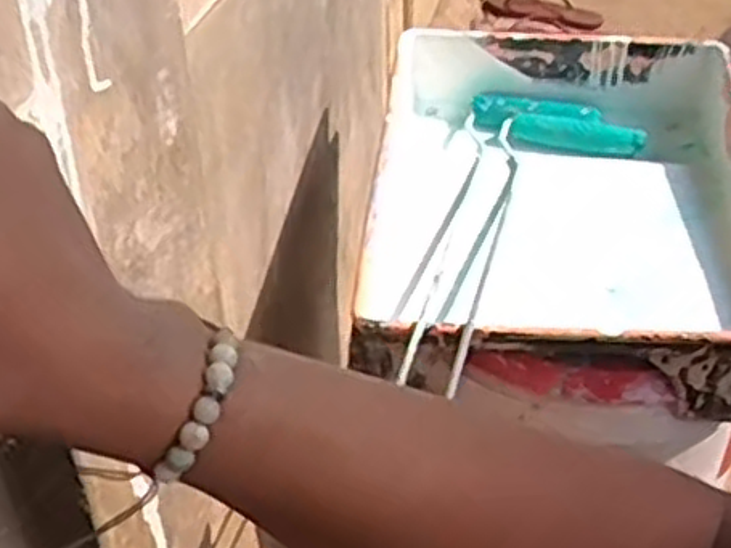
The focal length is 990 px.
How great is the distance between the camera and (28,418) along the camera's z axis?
0.27 meters

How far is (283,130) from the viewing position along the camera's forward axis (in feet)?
2.55

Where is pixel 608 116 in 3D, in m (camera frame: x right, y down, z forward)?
(0.215, -0.139, 0.873)

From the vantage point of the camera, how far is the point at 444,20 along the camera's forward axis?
2.11 metres

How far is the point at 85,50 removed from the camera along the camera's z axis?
39.5 centimetres

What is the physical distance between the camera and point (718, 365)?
0.64 meters

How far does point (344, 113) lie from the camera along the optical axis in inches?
38.83

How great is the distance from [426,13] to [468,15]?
18.4 cm

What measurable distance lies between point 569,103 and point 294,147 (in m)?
0.25

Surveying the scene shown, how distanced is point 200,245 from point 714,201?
43.4 cm

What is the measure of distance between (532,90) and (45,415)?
0.69m

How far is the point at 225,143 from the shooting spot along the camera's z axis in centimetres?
65.7

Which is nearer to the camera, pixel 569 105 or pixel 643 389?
pixel 643 389

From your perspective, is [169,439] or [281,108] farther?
[281,108]

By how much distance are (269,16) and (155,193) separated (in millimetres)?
283

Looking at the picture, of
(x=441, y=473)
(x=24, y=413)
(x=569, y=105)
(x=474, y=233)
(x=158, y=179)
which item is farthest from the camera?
(x=569, y=105)

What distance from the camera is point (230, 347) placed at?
295 mm

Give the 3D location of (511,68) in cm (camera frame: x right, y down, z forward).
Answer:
(12.9, -18.1, 87.2)

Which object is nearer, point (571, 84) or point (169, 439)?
point (169, 439)

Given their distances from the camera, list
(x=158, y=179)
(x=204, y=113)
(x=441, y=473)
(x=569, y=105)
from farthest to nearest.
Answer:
(x=569, y=105) → (x=204, y=113) → (x=158, y=179) → (x=441, y=473)

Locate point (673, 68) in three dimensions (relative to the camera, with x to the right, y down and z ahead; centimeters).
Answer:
(26.8, -17.8, 85.6)

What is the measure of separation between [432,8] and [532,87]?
1.22 meters

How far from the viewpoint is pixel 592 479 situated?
330 millimetres
